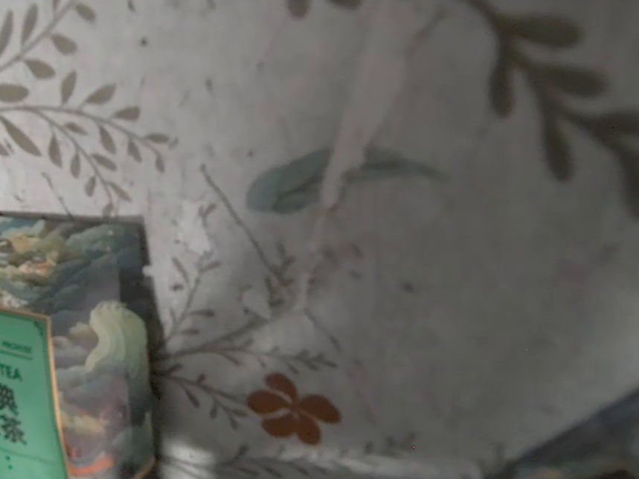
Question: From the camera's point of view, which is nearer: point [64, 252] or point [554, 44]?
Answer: Point [554, 44]

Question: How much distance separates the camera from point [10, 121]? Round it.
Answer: 8 centimeters

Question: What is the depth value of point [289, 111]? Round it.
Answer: 7 centimeters

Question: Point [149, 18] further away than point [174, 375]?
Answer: No

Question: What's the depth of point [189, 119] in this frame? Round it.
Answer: 7 centimeters

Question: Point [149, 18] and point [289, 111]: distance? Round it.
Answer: 2 centimeters

